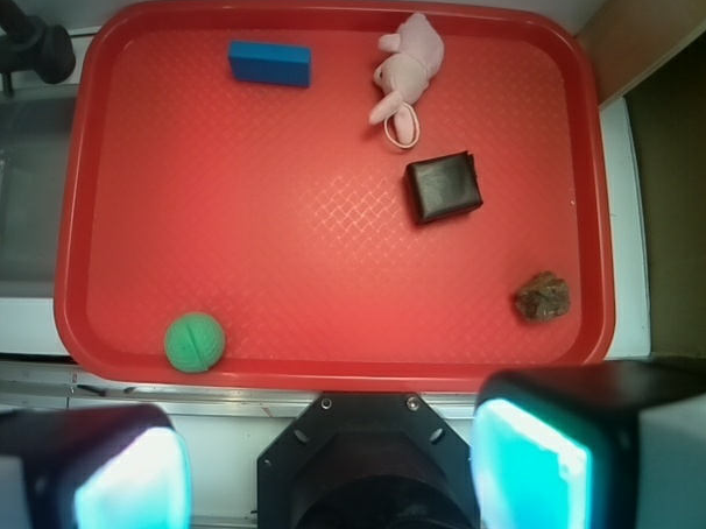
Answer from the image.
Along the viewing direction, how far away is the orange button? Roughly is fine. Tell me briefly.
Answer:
The camera can't see the orange button from here.
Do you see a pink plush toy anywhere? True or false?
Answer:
True.
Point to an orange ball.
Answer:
I can't answer that: there isn't an orange ball in the photo.
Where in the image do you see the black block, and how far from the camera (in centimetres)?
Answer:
445,187, 28 cm
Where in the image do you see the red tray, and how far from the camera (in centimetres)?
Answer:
331,378, 26 cm
